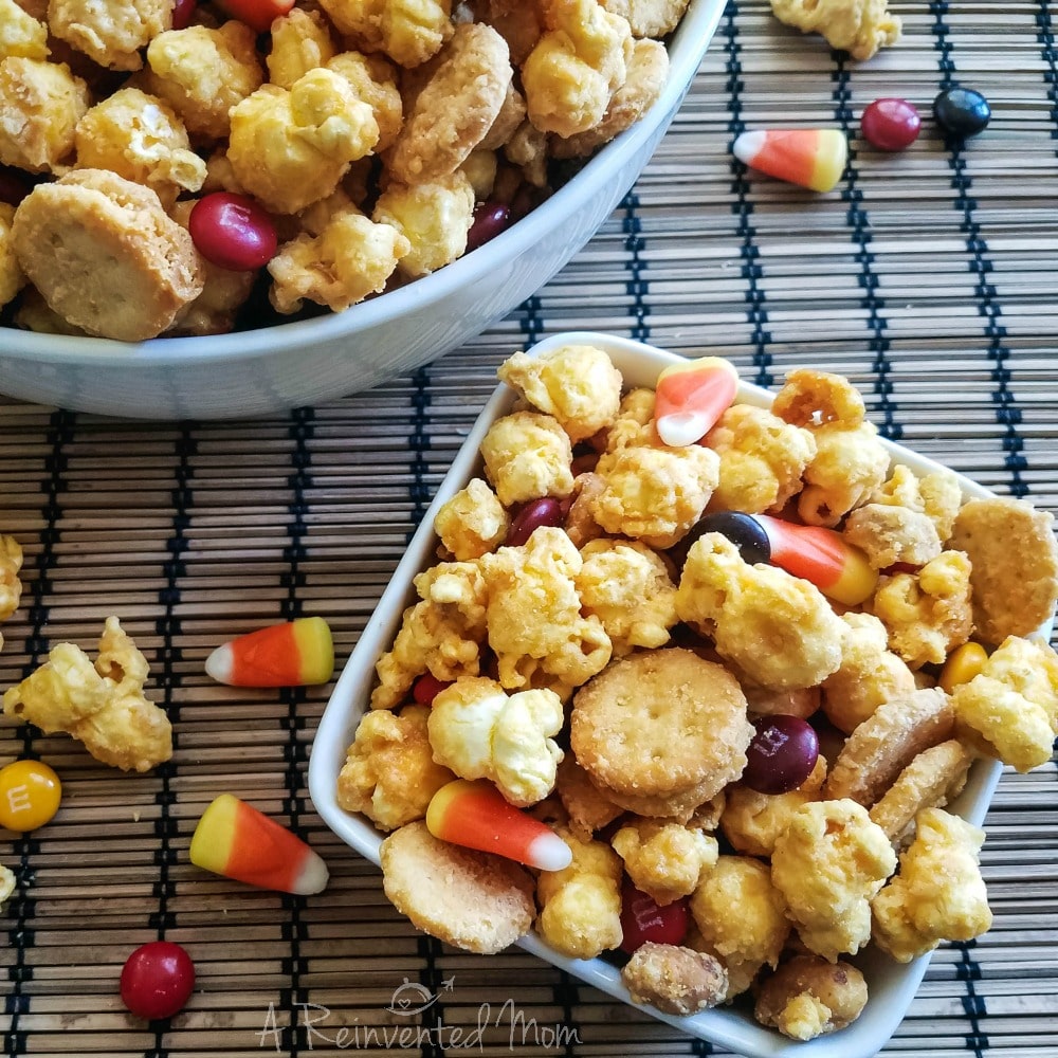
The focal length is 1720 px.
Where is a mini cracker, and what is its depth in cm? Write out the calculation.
Pixel: (661, 728)
Opposite edges: (570, 732), (750, 724)
Apparent size = sqrt((750 - 570)^2 + (732 - 724)^2) = 180 px
Real size: about 2.8 cm
Depth = focal length * real size / apparent size = 1720 * 2.8 / 180 = 26.8 cm
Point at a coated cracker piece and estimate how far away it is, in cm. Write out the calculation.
Pixel: (107, 254)
Opposite edges: (24, 199), (183, 307)
Apparent size = sqrt((183 - 24)^2 + (307 - 199)^2) = 192 px
Real size: about 2.8 cm
Depth = focal length * real size / apparent size = 1720 * 2.8 / 192 = 25.1 cm
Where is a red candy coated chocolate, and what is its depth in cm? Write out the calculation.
Pixel: (780, 753)
Opposite edges: (758, 792), (800, 717)
Apparent size = sqrt((800 - 758)^2 + (792 - 717)^2) = 86 px
Real size: about 1.4 cm
Depth = focal length * real size / apparent size = 1720 * 1.4 / 86 = 28.0 cm
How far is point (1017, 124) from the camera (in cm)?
35.4
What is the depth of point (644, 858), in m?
0.268
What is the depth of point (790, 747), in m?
0.271
